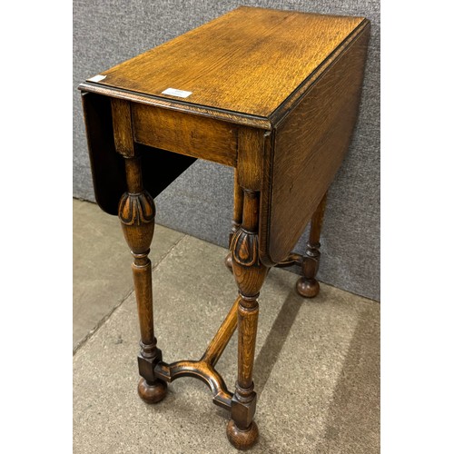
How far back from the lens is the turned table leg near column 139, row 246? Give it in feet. 5.2 ft
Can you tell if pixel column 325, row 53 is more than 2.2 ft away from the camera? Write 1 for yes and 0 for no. 1
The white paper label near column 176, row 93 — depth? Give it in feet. 4.5 ft
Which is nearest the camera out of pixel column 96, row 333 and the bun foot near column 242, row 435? the bun foot near column 242, row 435
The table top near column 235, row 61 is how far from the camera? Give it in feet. 4.9 ft
